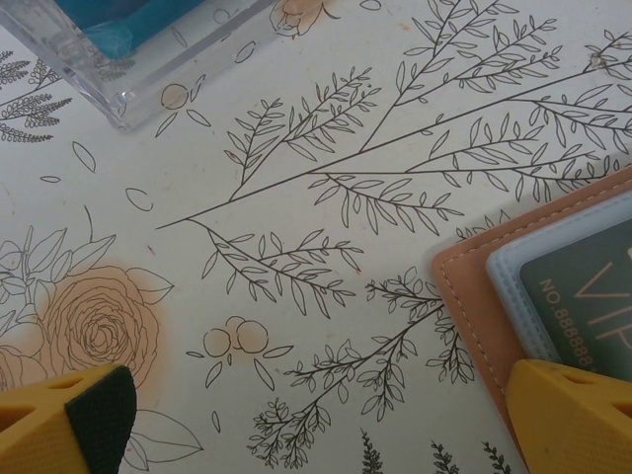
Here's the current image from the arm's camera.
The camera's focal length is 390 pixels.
Prompt: Robot: what's my move to the card holder at (x=464, y=283) in my own frame, on all axes? Answer in a sentence.
Response: Move 3.8 centimetres to the right, 1.8 centimetres up and 1.7 centimetres forward.

Prompt: Does the ray from the fingers go within 4 centimetres of the dark green credit card? True or false?
Response: False.

Prompt: What distance along the pointing axis separates the jaws from the dark green credit card? Tell me briefly.
Response: About 0.6 centimetres.

